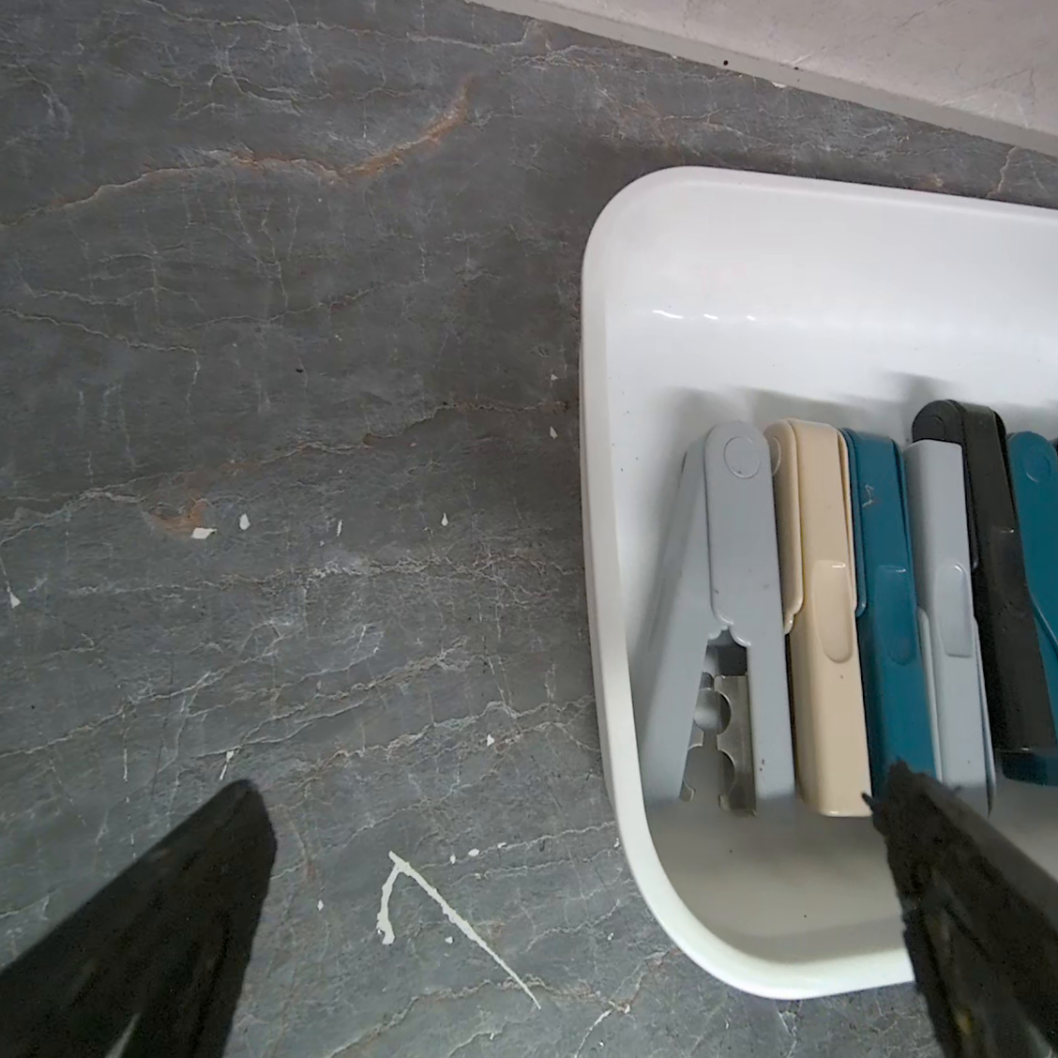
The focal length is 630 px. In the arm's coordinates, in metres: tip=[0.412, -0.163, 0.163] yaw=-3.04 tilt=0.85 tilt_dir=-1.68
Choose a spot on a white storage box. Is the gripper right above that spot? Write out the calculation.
White storage box: at (772, 297)
Spot straight below the gripper: (488, 767)
Offset right in the picture ≈ 0.121 m
Offset up in the picture ≈ 0.189 m
Picture right, in the arm's axes = (cos(yaw), sin(yaw)) = (cos(-3.04), sin(-3.04)) = (-0.995, -0.101)
Picture up, in the arm's axes = (-sin(yaw), cos(yaw)) = (0.101, -0.995)
Move = offset right × picture right + offset up × picture up = 0.121 × (-0.995, -0.101) + 0.189 × (0.101, -0.995) = (-0.101, -0.200) m
Target = tip + move = (0.412, -0.163) + (-0.101, -0.200) = (0.311, -0.363) m
Distance to move = √((-0.101)² + (-0.200)²) = 0.224 m
Lined up (within 0.02 m)? 0.224 ≥ 0.02, so no
